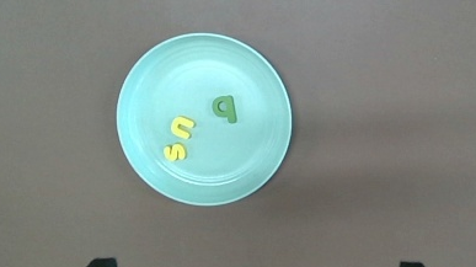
Could you tell me the width of the blue plate at x=202, y=107?
198 mm
